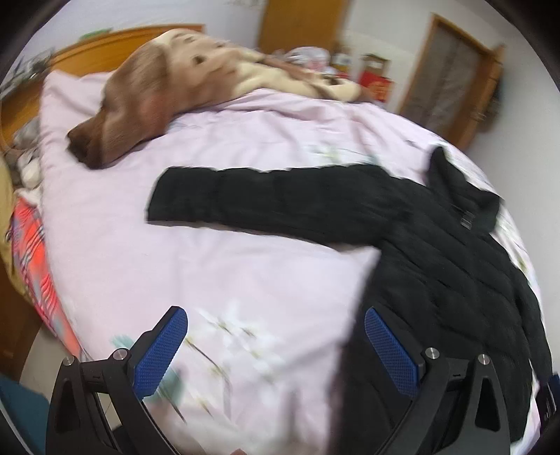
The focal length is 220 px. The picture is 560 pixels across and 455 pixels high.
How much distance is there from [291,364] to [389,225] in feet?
0.850

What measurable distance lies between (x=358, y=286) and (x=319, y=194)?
0.534 ft

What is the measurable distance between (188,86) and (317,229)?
1.777ft

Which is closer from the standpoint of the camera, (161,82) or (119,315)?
(119,315)

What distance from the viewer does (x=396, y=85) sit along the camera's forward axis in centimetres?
182.0

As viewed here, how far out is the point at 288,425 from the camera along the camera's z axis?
153mm

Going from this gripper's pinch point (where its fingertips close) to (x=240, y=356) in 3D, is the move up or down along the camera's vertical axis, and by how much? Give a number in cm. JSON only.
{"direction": "down", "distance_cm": 7.1}

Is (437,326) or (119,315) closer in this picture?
(119,315)

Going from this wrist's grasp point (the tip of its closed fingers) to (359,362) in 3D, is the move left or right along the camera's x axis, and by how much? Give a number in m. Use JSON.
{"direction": "right", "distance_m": 0.077}

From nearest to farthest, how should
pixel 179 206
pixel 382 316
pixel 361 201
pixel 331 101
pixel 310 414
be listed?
pixel 382 316 < pixel 310 414 < pixel 179 206 < pixel 361 201 < pixel 331 101

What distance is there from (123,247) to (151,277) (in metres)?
0.069

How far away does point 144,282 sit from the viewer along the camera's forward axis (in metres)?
0.216

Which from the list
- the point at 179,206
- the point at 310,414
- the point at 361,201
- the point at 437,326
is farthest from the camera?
the point at 361,201

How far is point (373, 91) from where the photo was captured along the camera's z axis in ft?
6.268

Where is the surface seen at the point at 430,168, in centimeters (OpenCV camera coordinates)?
(41.1, -20.6, 45.0)

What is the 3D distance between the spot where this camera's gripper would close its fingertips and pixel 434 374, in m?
0.098

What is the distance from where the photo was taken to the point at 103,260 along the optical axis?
216mm

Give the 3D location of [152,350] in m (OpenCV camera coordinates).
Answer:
(-0.052, 0.044, 0.071)

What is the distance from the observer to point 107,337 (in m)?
0.151

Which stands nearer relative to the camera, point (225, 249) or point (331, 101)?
point (225, 249)

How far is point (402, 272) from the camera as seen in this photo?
258 millimetres

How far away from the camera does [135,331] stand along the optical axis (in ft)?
0.549

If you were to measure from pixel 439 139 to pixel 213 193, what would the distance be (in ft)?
4.380

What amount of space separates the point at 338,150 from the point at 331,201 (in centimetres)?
20.8

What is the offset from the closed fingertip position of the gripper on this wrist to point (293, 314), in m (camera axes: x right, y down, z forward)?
(0.017, 0.043, 0.104)

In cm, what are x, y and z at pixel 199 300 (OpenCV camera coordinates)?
(-8.6, 6.1, 22.1)

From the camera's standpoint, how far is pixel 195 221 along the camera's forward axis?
303mm
